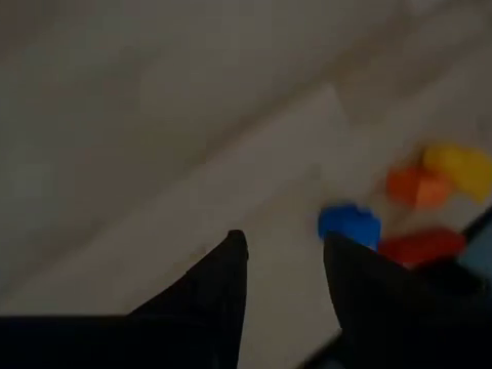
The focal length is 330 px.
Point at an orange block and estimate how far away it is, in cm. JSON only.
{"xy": [420, 189], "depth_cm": 24.0}
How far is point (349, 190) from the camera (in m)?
0.256
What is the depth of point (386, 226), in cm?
28.2
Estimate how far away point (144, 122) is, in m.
0.188
